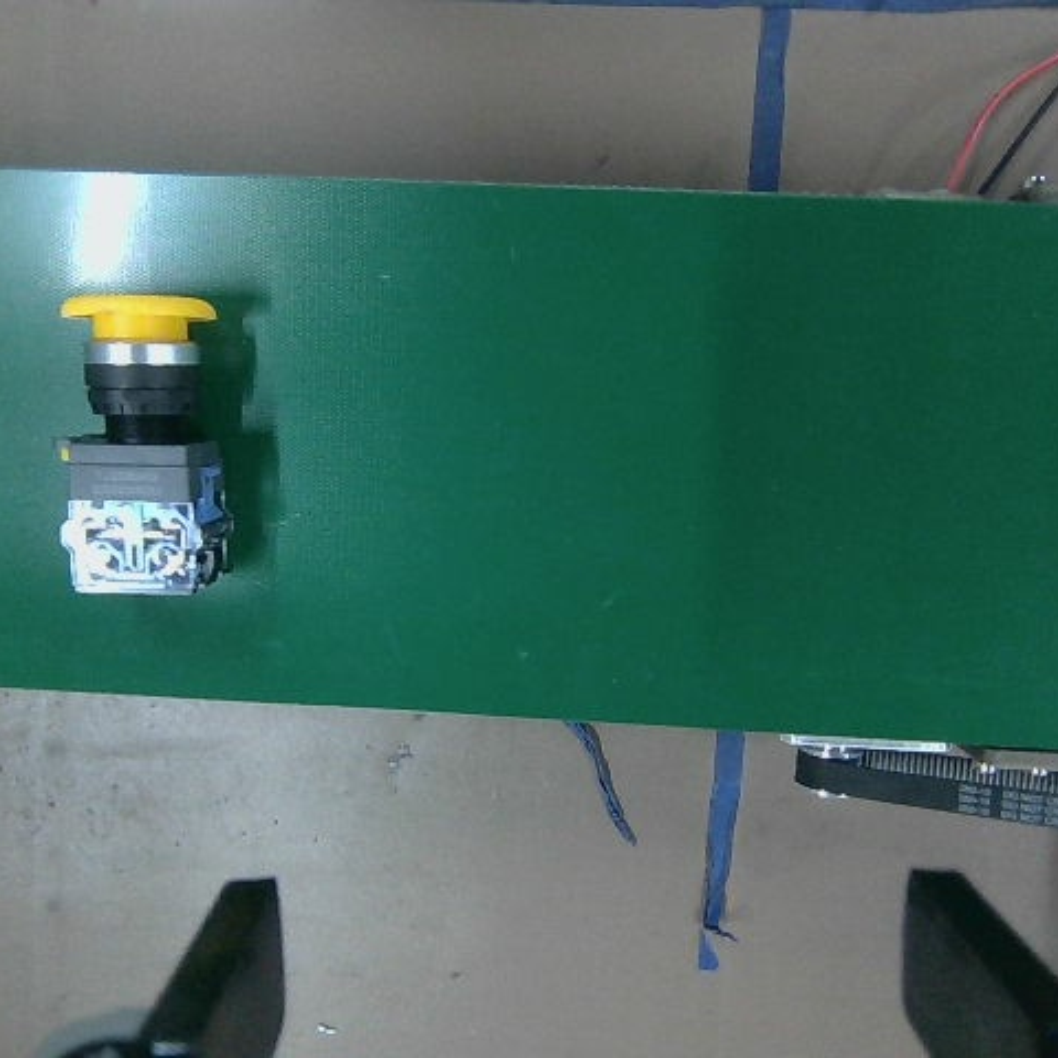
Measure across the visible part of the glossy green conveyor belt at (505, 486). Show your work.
Actual size ≈ 14.9 cm
Edges: (497, 713), (517, 187)
Size in pixels = √((517 - 497)² + (713 - 187)²) = 526 px
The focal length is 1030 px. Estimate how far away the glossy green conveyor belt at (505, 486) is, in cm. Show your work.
Distance from the camera = focal length · actual size / size in pixels = 1030 · 14.9 / 526 = 29.2 cm
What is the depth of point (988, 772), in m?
0.303
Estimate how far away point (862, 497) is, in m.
0.288
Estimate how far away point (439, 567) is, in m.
0.294
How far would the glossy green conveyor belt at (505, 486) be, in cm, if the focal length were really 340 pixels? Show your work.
Distance from the camera = focal length · actual size / size in pixels = 340 · 14.9 / 526 = 9.6 cm
